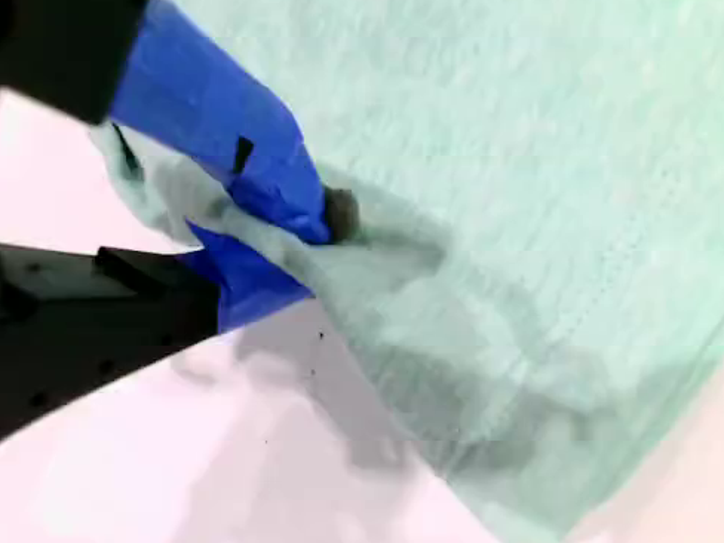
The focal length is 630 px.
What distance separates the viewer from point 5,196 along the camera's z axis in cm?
20.6

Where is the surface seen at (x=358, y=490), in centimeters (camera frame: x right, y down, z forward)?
(-0.1, 5.0, 13.2)

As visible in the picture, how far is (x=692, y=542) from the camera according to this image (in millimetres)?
97

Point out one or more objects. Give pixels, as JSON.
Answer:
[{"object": "tshirt", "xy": [546, 166]}]

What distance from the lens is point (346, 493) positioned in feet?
0.44

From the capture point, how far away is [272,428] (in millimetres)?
144

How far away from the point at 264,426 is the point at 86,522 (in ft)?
0.27

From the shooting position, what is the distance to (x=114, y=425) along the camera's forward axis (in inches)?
6.97

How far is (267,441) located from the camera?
14.5 cm

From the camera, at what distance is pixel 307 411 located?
0.451 ft

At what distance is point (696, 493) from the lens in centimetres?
9.6

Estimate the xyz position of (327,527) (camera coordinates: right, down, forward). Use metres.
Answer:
(-0.007, 0.061, 0.137)
